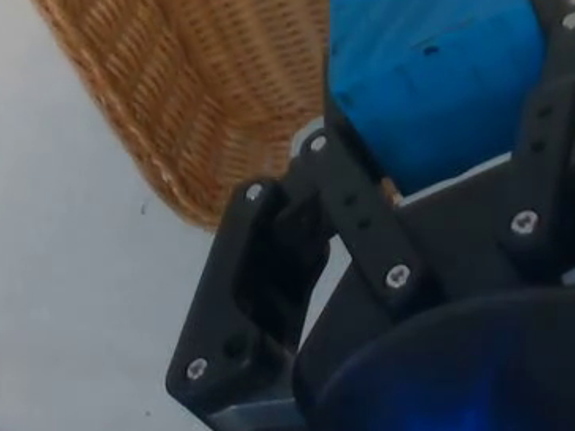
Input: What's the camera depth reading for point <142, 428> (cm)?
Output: In camera coordinates, point <142, 428> has a depth of 74.4 centimetres.
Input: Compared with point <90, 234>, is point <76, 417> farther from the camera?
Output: yep
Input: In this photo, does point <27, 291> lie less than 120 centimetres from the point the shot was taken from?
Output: yep
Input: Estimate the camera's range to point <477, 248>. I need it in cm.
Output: Point <477, 248> lies at roughly 14.6 centimetres from the camera.
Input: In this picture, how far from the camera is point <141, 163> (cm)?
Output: From the viewpoint of this photo, point <141, 163> is 47.0 centimetres away.
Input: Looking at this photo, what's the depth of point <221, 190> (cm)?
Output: The depth of point <221, 190> is 50.1 centimetres.
